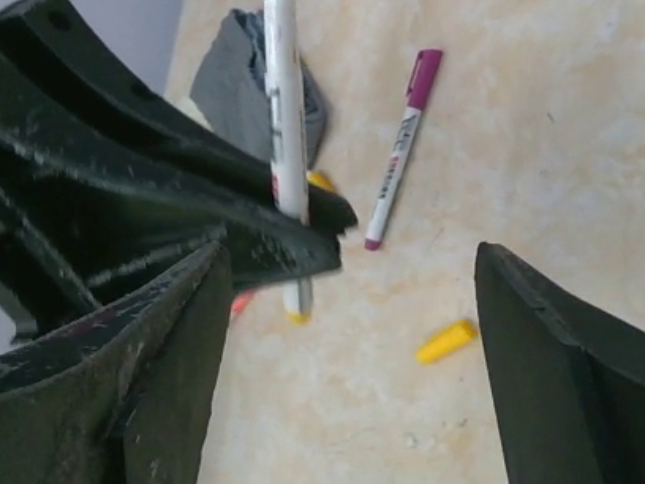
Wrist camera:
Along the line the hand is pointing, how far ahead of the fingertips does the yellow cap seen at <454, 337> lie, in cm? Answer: about 7.2 centimeters
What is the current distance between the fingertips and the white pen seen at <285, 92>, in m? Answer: about 0.050 meters
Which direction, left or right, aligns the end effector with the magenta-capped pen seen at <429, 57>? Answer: right
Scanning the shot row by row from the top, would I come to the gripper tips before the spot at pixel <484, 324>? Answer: yes
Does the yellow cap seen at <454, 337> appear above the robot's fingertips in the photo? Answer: no
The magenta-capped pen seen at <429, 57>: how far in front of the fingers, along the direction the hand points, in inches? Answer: about 9.5 inches
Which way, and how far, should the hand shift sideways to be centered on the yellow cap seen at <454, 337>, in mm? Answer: right by 50 millimeters
